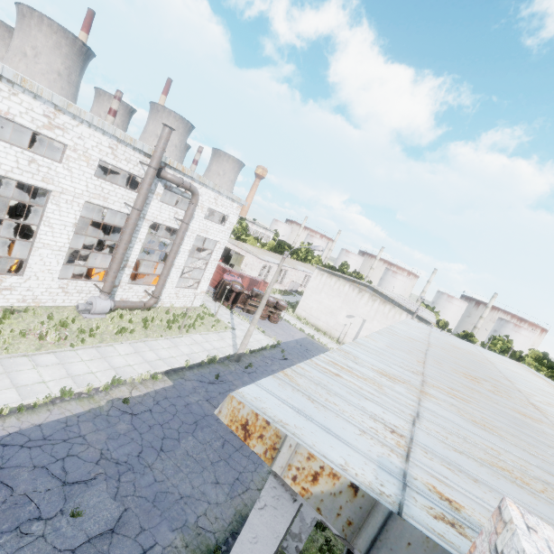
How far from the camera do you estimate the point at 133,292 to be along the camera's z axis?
22.3 metres

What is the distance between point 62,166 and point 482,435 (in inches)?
781

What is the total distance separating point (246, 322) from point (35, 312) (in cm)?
1775

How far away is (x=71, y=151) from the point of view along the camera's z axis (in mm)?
15332

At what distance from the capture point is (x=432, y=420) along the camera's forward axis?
12.9ft

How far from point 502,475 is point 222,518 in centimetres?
1051

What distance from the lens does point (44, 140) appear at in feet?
92.2

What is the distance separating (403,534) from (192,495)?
11.3 m

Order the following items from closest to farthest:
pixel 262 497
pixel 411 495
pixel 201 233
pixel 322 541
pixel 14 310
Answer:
pixel 411 495 → pixel 262 497 → pixel 322 541 → pixel 14 310 → pixel 201 233

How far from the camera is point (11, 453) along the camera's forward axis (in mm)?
9285

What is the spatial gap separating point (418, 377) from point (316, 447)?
14.1 ft

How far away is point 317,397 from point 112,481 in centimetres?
1041

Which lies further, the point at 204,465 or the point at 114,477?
the point at 204,465

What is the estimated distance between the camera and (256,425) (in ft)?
8.60

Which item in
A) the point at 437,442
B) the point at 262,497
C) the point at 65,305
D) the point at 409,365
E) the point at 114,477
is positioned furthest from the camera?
the point at 65,305

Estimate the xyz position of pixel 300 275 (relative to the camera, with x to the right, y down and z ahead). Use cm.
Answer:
(523, -25, 6297)

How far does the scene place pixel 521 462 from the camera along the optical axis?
11.8 feet

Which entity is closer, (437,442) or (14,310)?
(437,442)

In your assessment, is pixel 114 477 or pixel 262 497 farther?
pixel 114 477

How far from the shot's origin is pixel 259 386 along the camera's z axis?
313cm

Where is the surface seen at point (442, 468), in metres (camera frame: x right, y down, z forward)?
(1.62, 1.88, 2.82)

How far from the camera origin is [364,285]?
38488 millimetres

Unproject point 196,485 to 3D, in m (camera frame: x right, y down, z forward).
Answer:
(-3.06, 7.92, 10.95)
